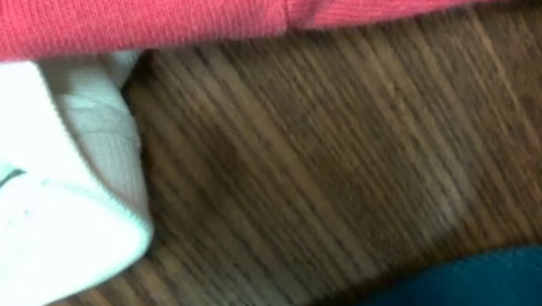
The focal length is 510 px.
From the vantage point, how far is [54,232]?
2.95 inches

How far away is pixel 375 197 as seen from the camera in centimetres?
9.0

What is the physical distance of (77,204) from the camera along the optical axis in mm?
70

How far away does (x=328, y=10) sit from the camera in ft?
0.233

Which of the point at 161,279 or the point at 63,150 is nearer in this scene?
the point at 63,150

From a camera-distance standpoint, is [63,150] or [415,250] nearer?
[63,150]

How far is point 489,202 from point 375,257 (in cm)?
2.2

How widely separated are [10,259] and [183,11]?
4.8cm

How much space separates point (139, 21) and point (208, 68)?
0.062ft

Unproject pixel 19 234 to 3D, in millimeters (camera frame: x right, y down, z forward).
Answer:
(-39, 13, 77)

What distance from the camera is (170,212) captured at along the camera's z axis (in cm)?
8.7

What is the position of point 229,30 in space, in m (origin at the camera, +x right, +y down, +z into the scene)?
(-0.006, -0.016, 0.069)

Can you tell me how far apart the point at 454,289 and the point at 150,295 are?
56 millimetres

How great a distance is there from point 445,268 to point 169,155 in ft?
0.175

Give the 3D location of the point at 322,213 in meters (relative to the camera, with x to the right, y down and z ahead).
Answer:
(0.009, 0.011, 0.090)

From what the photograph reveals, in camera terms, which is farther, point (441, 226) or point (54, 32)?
point (441, 226)

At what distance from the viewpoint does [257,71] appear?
0.271ft

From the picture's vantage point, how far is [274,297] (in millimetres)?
93

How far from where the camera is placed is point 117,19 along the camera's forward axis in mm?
64

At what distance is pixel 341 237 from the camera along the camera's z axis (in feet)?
0.299

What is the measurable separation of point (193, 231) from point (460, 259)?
0.049 meters
